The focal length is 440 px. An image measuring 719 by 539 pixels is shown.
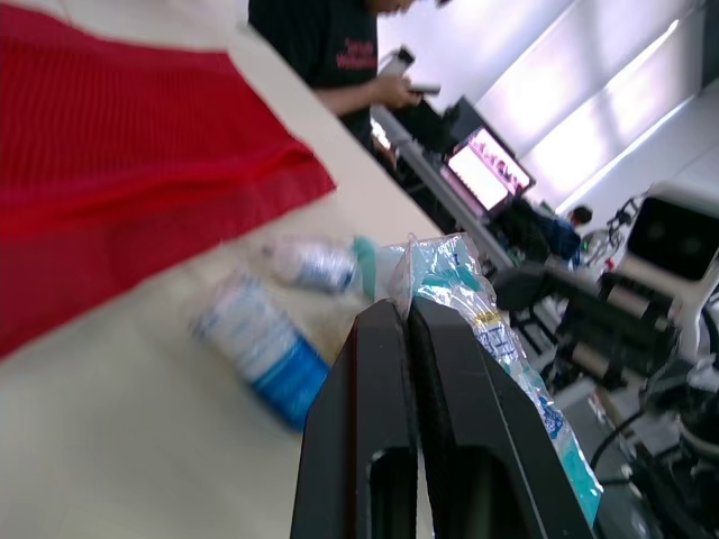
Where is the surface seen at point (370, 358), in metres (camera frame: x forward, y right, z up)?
(0.069, 0.002, -0.014)

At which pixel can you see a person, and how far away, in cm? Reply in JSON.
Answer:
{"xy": [327, 45], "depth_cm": 88.7}

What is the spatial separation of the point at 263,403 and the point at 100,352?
7.3cm

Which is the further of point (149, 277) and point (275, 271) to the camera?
point (275, 271)

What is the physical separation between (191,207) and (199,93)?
155 millimetres

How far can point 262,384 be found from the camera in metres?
0.198

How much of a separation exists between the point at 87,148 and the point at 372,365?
20.5 cm

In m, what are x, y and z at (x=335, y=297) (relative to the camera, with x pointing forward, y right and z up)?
(0.316, -0.017, -0.018)

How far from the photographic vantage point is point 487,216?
134.8 cm

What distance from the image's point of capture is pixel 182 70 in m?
0.361

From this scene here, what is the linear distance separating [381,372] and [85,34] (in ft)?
1.097

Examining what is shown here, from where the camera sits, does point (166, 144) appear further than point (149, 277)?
Yes

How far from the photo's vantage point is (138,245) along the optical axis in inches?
7.79

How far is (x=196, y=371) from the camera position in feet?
0.613

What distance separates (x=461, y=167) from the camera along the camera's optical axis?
1.358 m

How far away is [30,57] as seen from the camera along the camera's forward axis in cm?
22.6

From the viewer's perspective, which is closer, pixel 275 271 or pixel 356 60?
pixel 275 271

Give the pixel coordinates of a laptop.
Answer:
(489, 168)

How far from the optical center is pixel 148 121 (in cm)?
26.5
